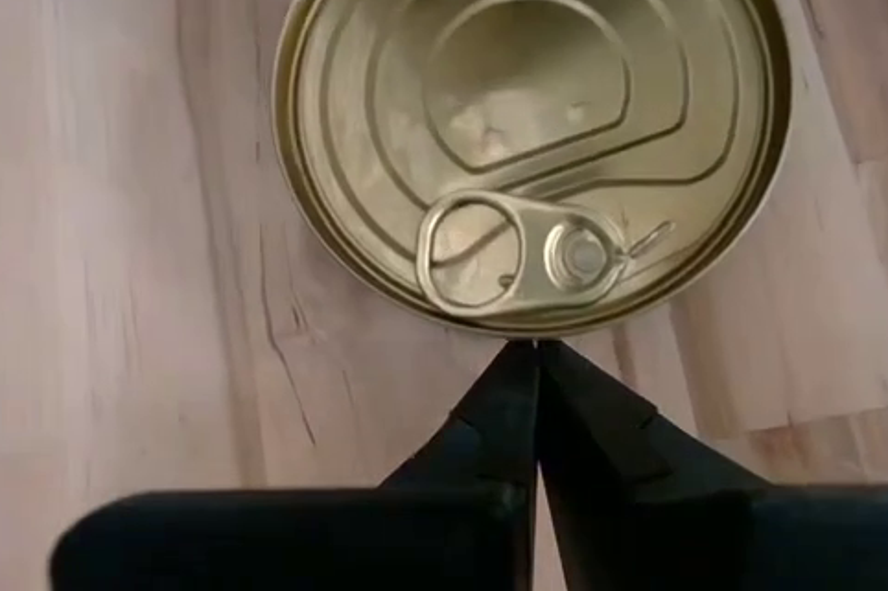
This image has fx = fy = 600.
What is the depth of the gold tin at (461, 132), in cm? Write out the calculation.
Actual span: about 8.6 cm
Opposite edges: (275, 132), (785, 132)
Span in pixels = 785 - 275 = 510 px
Distance = focal length * actual span / span in pixels = 600 * 8.6 / 510 = 10.1 cm
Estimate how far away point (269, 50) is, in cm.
14.0
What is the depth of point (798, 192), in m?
0.124
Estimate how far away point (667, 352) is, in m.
0.121
